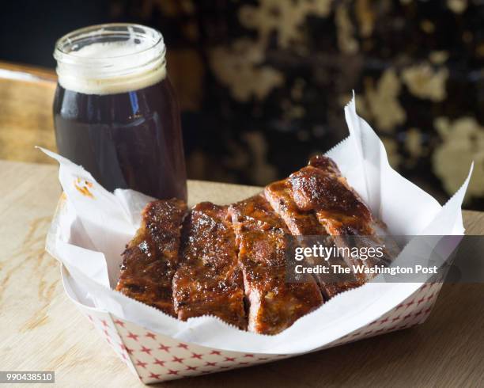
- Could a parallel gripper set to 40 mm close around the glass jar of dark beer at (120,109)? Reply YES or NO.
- NO
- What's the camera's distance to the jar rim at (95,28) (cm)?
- 74.5 cm
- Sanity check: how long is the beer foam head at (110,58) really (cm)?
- 7.1 cm
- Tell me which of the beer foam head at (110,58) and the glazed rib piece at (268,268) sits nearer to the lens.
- the glazed rib piece
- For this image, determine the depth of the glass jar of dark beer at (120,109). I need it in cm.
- 70.2 cm
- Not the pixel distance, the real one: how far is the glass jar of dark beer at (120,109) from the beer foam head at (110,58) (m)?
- 0.034 m
